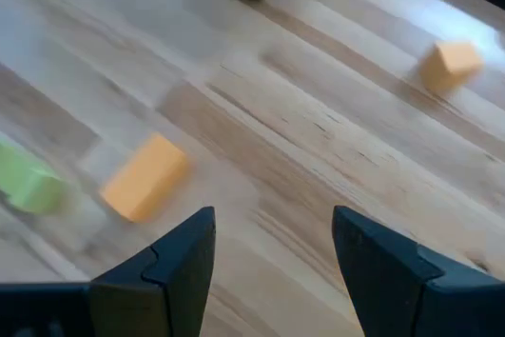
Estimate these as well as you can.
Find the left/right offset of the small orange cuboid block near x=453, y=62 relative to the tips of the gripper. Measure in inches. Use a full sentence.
The sideways correction needed to align the end effector with the small orange cuboid block near x=453, y=62 is 6.0 in right.
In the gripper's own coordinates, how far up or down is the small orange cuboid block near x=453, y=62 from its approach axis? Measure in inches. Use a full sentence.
The up/down move of the end effector in its own frame that lines it up with the small orange cuboid block near x=453, y=62 is 1.9 in up.
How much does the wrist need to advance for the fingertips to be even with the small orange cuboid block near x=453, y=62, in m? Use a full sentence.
In the pointing direction, the distance still to close between the jaws and the small orange cuboid block near x=453, y=62 is 0.163 m.
